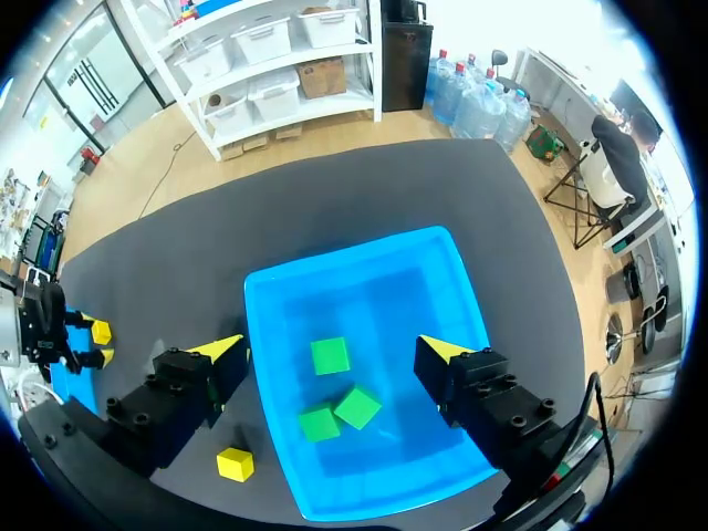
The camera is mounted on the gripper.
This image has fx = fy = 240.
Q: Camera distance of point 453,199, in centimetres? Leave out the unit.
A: 26.3
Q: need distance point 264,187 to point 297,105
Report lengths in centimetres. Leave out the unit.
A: 117.3
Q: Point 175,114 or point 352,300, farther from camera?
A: point 175,114
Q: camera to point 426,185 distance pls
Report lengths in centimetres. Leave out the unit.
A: 27.4
